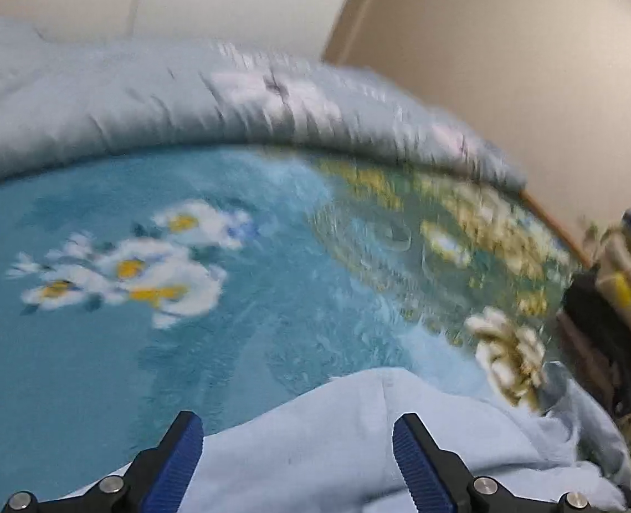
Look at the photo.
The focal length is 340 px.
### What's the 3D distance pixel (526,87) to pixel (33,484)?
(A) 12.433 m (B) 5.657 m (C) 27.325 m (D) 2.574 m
(D) 2.574 m

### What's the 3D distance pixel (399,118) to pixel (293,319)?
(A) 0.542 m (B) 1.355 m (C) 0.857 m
(A) 0.542 m

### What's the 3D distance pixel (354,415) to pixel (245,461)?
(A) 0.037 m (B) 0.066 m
(B) 0.066 m

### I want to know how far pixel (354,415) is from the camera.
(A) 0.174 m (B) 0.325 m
(A) 0.174 m

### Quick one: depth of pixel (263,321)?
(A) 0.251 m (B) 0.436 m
(A) 0.251 m

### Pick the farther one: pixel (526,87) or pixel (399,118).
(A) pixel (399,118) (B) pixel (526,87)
(B) pixel (526,87)

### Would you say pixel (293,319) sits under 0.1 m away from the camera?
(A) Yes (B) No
(B) No

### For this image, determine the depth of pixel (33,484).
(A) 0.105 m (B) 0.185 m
(A) 0.105 m

